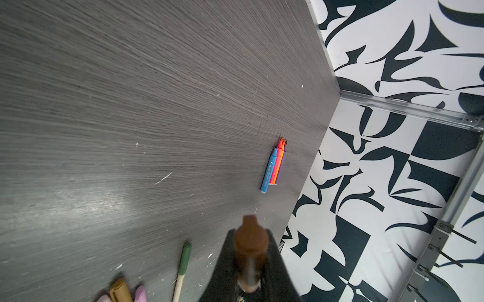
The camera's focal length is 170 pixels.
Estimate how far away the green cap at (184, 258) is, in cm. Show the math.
Actual span ≈ 6.0 cm
Opposite edges: (181, 275), (188, 242)
Span in the image = sqrt((188 - 181)^2 + (275 - 242)^2) = 34 px
Depth = focal length * actual span / span in the image = 170 * 6.0 / 34 = 30.0 cm
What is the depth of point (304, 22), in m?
0.33
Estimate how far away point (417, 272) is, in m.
0.56
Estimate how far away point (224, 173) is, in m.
0.31
